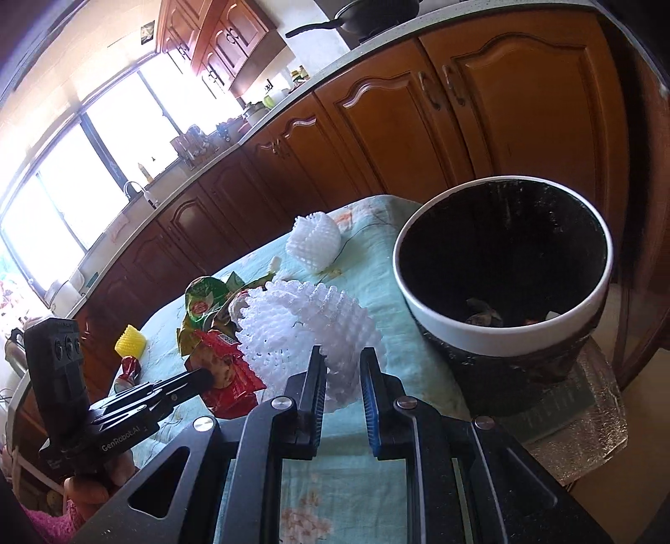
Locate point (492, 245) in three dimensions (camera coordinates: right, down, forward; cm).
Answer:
(18.1, -5.0, 26.8)

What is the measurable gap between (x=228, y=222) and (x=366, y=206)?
138.4cm

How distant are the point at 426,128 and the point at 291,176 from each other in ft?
2.97

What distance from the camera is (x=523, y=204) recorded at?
0.22 m

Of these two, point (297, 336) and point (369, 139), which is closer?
point (297, 336)

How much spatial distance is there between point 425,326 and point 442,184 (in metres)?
0.69

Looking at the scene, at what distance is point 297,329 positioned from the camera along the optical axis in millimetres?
138

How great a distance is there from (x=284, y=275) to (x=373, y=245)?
0.14 meters

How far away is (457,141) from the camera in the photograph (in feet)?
1.83

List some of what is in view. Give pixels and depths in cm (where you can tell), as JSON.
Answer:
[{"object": "white-rimmed trash bin", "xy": [507, 331], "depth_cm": 12.4}, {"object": "white foam fruit net", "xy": [310, 331]}]

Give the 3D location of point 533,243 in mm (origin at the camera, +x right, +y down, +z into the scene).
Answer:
(223, -51, 234)

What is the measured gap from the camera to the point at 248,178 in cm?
150.2

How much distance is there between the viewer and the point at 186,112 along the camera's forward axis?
1583 millimetres

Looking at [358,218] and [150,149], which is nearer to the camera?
[358,218]

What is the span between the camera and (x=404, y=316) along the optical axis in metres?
0.20

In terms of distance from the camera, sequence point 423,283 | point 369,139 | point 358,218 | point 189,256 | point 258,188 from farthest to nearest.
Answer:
1. point 258,188
2. point 189,256
3. point 369,139
4. point 358,218
5. point 423,283

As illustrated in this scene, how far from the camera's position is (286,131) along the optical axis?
3.290ft

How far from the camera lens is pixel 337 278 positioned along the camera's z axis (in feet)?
0.95
